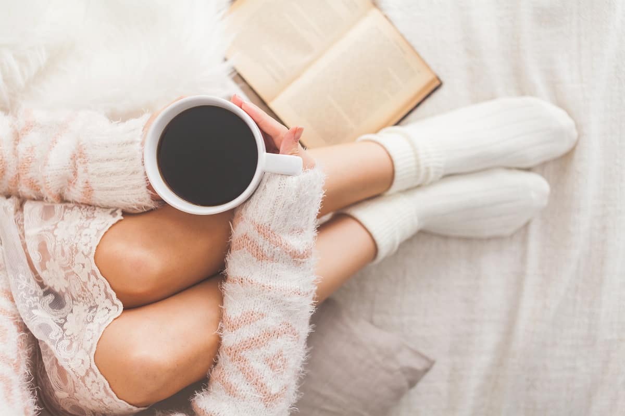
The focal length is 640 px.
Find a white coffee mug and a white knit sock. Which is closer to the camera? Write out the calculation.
White coffee mug: pixel (260, 163), depth ~ 52.3 cm
White knit sock: pixel (476, 140), depth ~ 74.1 cm
Compare the depths: 52.3 < 74.1
Answer: white coffee mug
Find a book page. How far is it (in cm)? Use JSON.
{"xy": [356, 85], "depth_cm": 75.6}
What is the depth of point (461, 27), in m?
0.765
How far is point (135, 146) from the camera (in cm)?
55.6
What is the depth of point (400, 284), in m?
0.766
